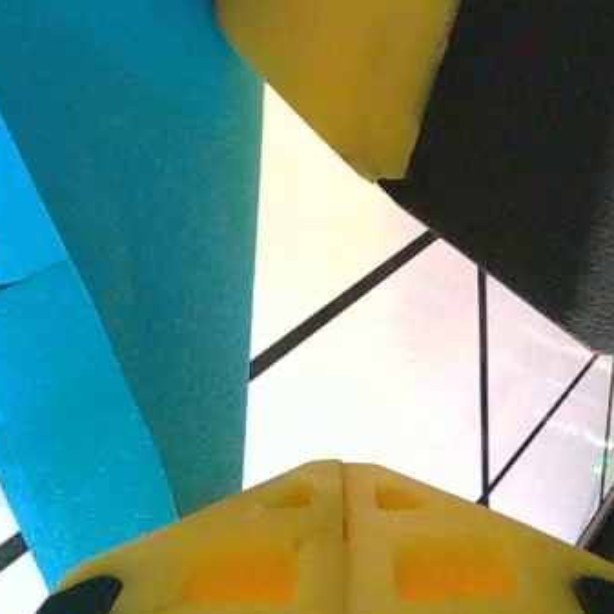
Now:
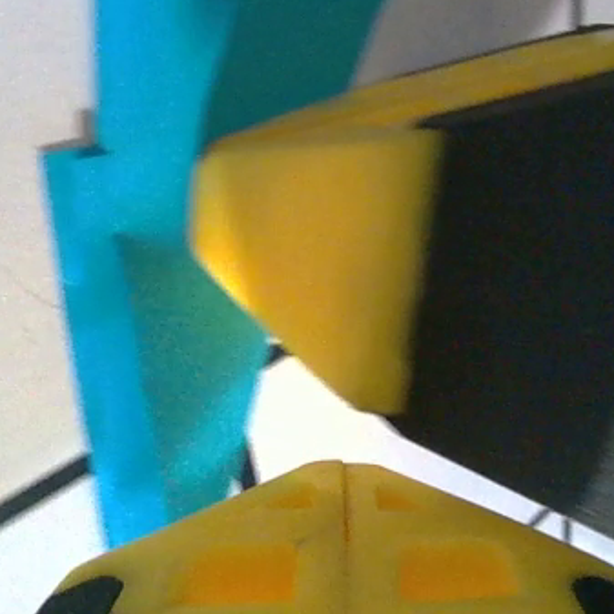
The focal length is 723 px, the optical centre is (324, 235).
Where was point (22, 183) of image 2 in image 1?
out of view
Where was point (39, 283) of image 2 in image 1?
out of view
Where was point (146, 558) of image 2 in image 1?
on the gripper
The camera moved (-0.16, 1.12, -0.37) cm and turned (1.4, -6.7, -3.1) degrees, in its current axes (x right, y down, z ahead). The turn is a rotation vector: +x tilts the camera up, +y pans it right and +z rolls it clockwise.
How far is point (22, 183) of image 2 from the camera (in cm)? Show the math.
In image 1: out of view, so can't triangulate
Depth by eye ≈ 8.6 cm
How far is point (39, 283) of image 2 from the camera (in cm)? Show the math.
In image 1: out of view, so can't triangulate
Depth by eye ≈ 9.1 cm
